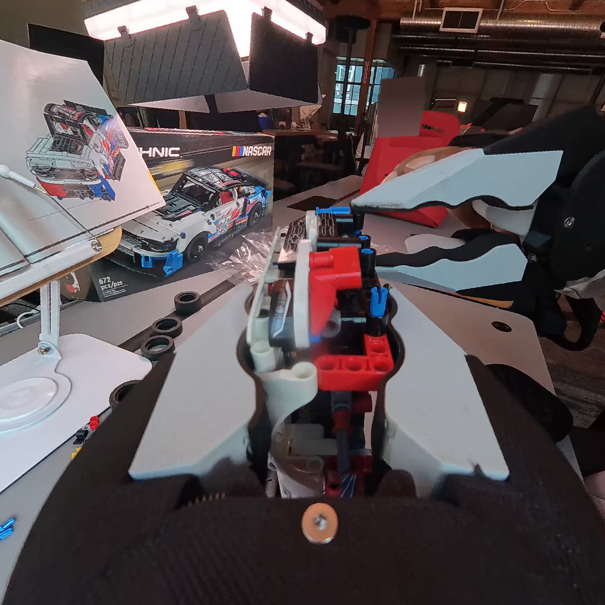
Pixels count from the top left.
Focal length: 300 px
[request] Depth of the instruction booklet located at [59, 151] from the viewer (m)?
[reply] The depth is 0.359m.
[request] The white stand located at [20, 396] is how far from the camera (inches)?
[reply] The white stand located at [20, 396] sits about 14.1in away.
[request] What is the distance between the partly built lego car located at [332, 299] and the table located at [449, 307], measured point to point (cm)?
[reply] Straight line: 60.4cm.
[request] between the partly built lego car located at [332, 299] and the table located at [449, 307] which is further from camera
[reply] The table is further away.
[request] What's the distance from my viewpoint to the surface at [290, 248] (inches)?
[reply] Looks like 4.7in.
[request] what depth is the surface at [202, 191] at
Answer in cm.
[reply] That's 58.9cm.
